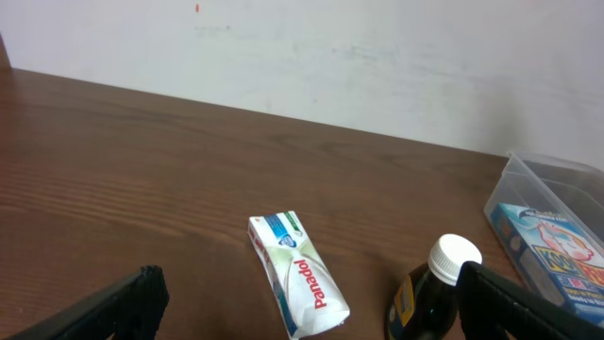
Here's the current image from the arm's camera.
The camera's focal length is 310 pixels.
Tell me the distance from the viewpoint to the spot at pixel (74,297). About 9.6 inches.
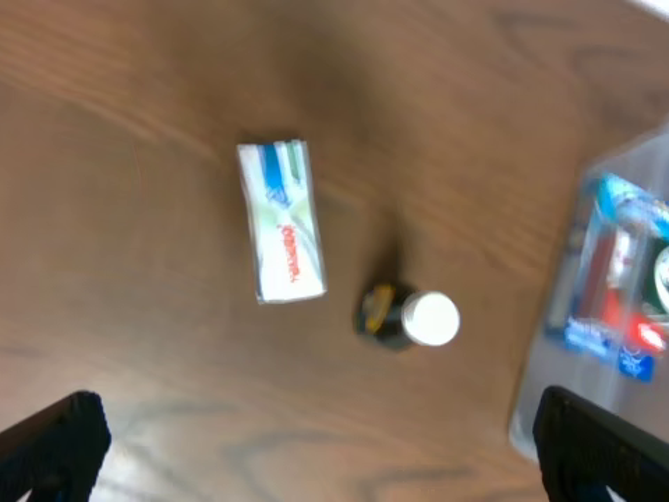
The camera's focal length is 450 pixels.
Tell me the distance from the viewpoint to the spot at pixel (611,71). About 19.9 inches.
